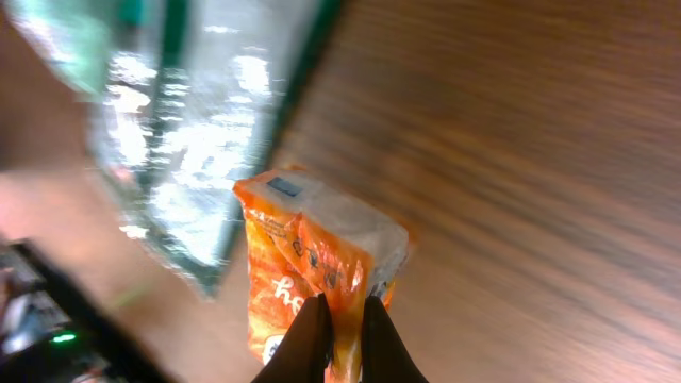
[request] Distance of the spot at pixel (156, 79) from camera < 10 cm?
[reply] No.
[request] Is the spot at pixel (89, 153) in front of the spot at pixel (108, 118), as seen from the camera?
[reply] No.
[request] At what distance from the camera does the spot at pixel (355, 250) appear, in cm? No need to be exact. Leave out the unit.
[reply] 9
[request] Which is farther from the spot the photo was taken from, the spot at pixel (166, 185) or the spot at pixel (673, 260)?
[reply] spot at pixel (166, 185)
[request] Can you tell how far the spot at pixel (429, 98) is from the camera, in cm? No need to be exact. Leave out the unit.
[reply] 11
[request] Say how far the spot at pixel (355, 250) is from the spot at pixel (156, 79). In cm, please. No need to be exact. Leave out the unit.
[reply] 13
[request] How far from the spot at pixel (166, 185) is the spot at pixel (89, 153), in cm? No need to be exact. Leave out the unit.
[reply] 12
